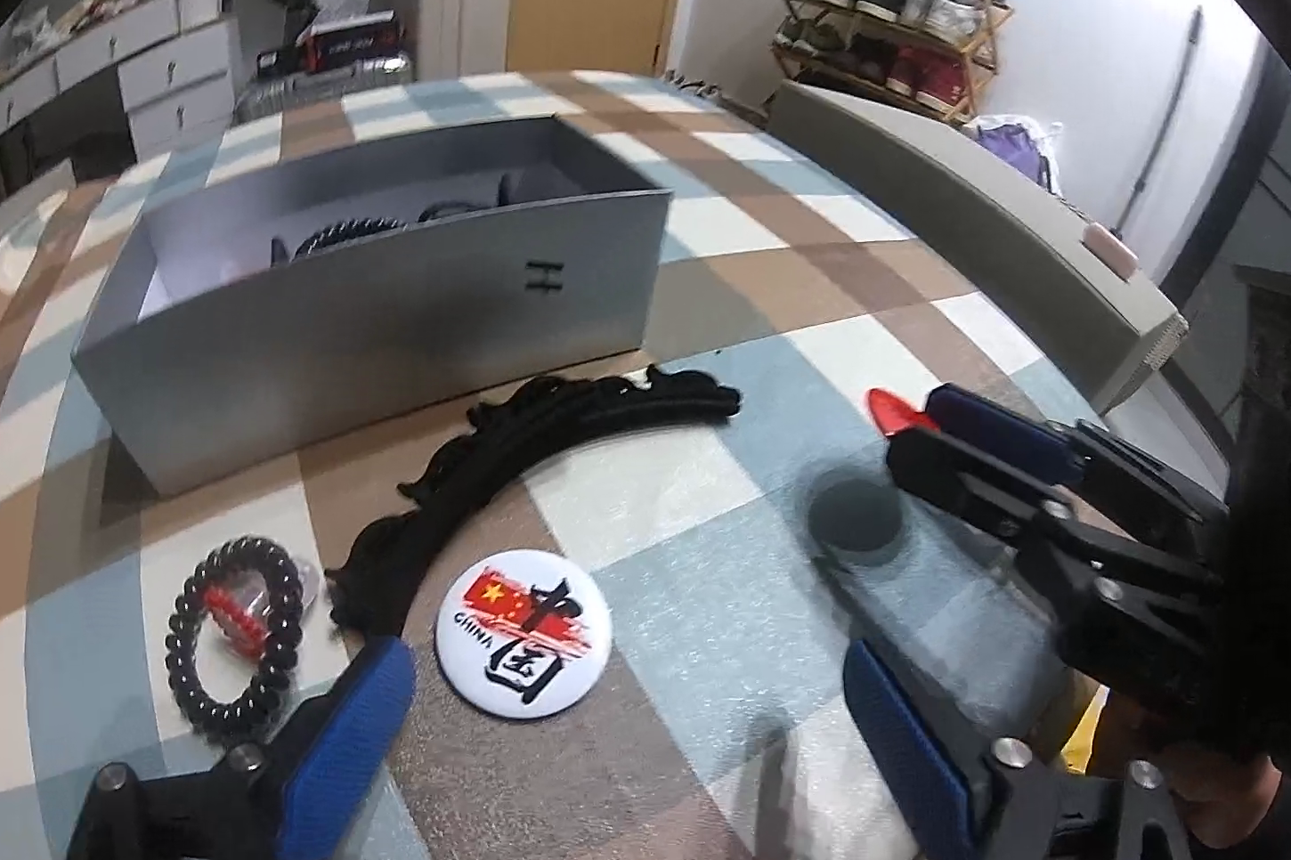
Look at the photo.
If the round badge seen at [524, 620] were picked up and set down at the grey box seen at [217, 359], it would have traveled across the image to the left.
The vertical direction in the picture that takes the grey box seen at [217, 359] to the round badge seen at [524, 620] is down.
